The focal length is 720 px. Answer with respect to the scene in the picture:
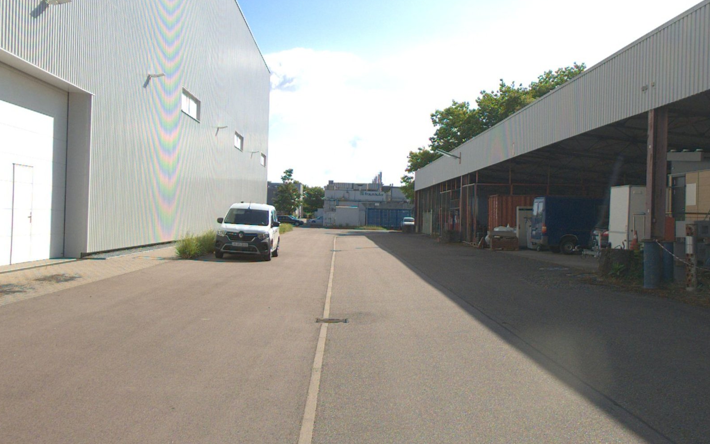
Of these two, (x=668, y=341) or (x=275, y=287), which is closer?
(x=668, y=341)

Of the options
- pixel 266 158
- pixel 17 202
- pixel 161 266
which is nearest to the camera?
pixel 17 202

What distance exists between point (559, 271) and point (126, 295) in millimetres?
12343

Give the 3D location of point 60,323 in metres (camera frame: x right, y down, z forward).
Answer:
(-3.85, 1.27, 9.46)

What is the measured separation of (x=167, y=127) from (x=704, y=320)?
22.9 metres

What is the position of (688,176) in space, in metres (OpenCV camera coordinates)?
(8.95, -1.17, 19.28)

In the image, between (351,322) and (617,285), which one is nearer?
(351,322)

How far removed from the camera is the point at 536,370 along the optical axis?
7270mm

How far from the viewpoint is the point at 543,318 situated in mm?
10857

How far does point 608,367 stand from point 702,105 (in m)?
19.7

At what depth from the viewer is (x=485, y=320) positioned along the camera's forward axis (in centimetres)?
1069

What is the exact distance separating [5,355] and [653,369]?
6.52 metres

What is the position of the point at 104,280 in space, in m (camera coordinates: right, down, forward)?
(-5.23, 1.16, 15.11)

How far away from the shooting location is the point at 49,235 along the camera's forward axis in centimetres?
1913

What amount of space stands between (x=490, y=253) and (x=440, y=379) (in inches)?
910

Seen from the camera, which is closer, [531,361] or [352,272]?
[531,361]

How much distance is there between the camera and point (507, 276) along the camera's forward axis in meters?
18.6

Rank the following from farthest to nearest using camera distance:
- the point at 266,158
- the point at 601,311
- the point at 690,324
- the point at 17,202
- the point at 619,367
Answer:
1. the point at 266,158
2. the point at 17,202
3. the point at 601,311
4. the point at 690,324
5. the point at 619,367

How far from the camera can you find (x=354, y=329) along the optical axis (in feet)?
33.4

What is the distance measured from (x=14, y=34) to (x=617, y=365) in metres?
13.7

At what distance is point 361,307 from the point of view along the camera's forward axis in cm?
1272

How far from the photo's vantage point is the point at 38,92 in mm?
18161

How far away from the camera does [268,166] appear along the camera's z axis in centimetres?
6946
